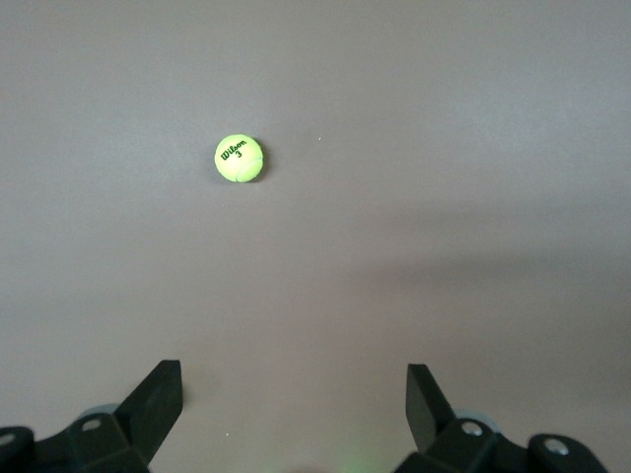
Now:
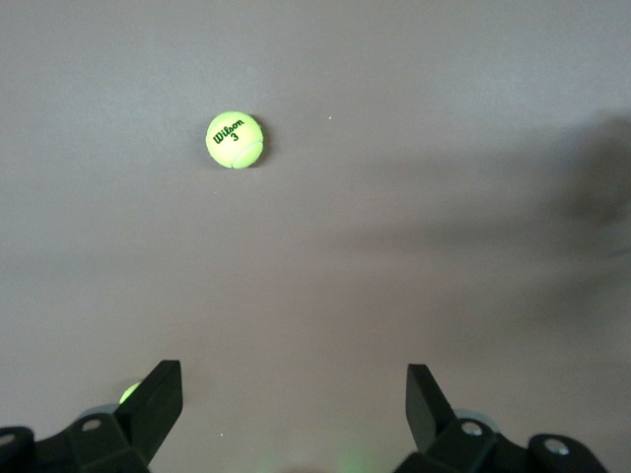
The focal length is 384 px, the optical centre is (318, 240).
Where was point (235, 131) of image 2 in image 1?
[239, 149]
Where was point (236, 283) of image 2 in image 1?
[240, 286]
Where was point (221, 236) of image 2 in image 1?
[227, 243]
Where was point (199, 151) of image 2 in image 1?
[208, 168]
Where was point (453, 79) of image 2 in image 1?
[423, 103]
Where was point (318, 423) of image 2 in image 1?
[318, 422]
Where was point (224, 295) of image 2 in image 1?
[229, 297]
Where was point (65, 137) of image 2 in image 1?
[95, 160]
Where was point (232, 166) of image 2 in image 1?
[236, 179]
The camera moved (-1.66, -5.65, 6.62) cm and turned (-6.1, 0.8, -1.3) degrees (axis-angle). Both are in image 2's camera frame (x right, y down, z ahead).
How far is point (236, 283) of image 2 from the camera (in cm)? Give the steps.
Match in image 1: (240, 286)
Lens distortion: small
With the camera's turn undone = (240, 286) rotated by (6.1, -0.8, 1.3) degrees = (234, 243)
Disparity in y = 243 - 283 = -40 px
Pixels from centre = 243 - 240 = 3 px
Depth = (focal length * move down - pixels from centre * move ahead) / disparity = (384 * (-5.65) - 3 * 6.62) / (-40) = (-2169.6 - 19.86) / (-40) = -2189.46 / (-40) = 54.7 cm
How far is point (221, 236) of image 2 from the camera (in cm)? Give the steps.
Match in image 1: (227, 243)
Lens distortion: small
With the camera's turn undone = (227, 243) rotated by (6.1, -0.8, 1.3) degrees = (221, 200)
Disparity in y = 200 - 236 = -36 px
Pixels from centre = 200 - 240 = -40 px
Depth = (focal length * move down - pixels from centre * move ahead) / disparity = (384 * (-5.65) - (-40) * 6.62) / (-36) = (-2169.6 - (-264.8)) / (-36) = -1904.8 / (-36) = 52.9 cm
